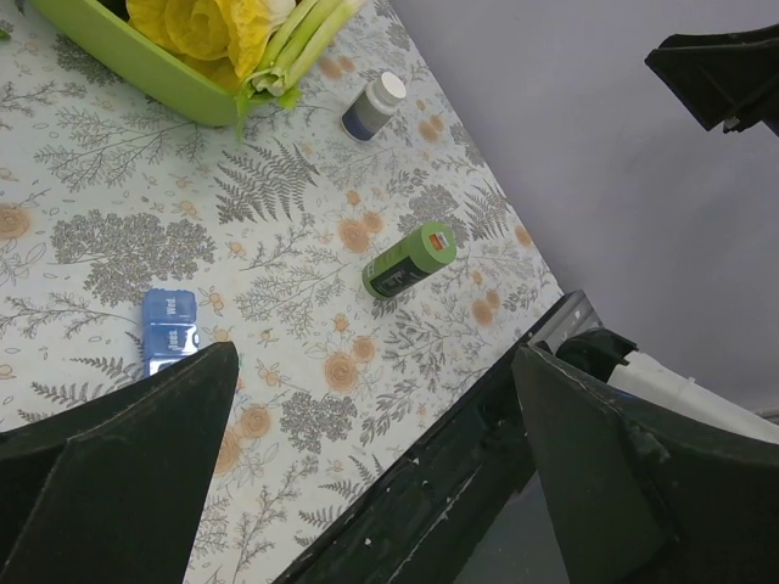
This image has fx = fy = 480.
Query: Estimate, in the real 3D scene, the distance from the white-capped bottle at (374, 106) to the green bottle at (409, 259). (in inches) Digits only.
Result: 8.7
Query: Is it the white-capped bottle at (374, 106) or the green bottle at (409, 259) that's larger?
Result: green bottle
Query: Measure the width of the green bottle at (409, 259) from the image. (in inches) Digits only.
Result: 1.9
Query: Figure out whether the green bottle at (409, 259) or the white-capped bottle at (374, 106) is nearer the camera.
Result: green bottle
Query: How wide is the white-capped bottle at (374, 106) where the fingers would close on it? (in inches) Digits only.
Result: 1.8
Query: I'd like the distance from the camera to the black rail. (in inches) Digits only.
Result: 21.6
